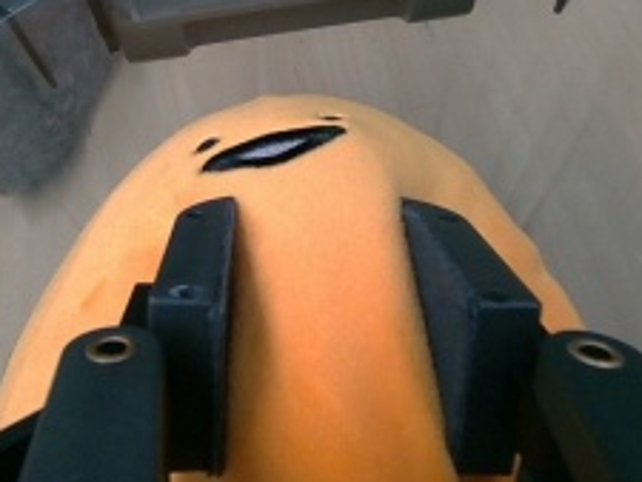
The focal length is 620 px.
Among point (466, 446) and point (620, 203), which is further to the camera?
point (620, 203)

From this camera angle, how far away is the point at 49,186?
0.260 metres

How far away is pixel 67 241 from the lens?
24.9 cm

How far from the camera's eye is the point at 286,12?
0.154 meters

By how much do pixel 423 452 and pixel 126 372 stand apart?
3.8 centimetres

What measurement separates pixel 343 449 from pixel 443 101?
0.221 meters

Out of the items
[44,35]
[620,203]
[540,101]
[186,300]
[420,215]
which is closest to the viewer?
[186,300]

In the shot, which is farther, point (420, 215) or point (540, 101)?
point (540, 101)

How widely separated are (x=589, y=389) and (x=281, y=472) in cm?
3.6

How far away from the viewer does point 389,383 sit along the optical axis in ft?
0.270

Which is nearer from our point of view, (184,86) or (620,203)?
(620,203)

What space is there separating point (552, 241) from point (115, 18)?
0.179m

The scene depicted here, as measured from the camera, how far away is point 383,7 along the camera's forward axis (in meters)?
0.157

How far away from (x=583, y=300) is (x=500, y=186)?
0.173 ft

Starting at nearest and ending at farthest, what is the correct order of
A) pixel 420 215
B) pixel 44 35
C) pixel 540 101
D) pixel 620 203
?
pixel 420 215
pixel 44 35
pixel 620 203
pixel 540 101

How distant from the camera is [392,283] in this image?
0.297ft

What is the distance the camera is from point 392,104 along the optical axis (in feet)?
0.900

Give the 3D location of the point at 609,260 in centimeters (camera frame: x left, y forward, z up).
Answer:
(-10.5, 24.2, -0.7)

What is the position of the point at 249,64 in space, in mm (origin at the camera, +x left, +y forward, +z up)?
(34, 286, 83)

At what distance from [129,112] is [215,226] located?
8.16 inches

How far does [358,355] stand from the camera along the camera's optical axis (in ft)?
0.274

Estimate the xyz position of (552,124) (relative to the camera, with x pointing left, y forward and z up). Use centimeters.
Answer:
(-9.6, 26.8, 4.9)

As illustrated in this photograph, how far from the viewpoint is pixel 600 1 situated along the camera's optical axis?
0.154 m
